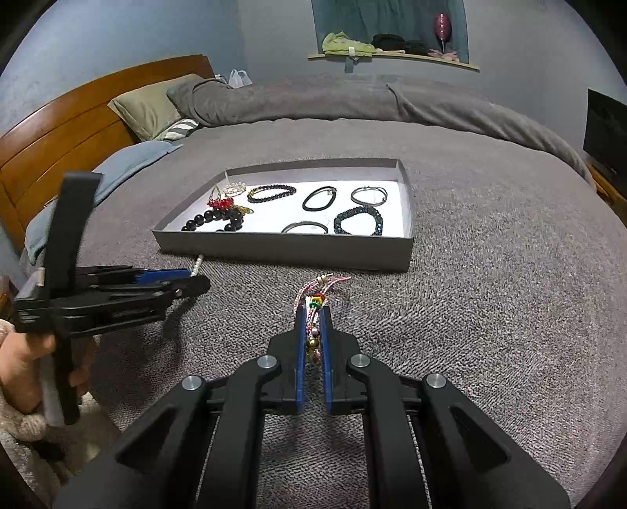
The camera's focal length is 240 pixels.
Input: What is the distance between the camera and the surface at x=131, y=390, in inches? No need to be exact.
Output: 6 inches.
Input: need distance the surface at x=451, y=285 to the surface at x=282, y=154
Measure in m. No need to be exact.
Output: 0.44 meters.
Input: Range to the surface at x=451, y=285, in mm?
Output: 170 millimeters.
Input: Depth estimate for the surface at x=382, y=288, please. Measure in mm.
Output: 181 millimeters.
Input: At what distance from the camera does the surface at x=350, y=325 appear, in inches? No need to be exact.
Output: 6 inches.
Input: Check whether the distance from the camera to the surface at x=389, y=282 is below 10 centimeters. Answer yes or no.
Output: No.
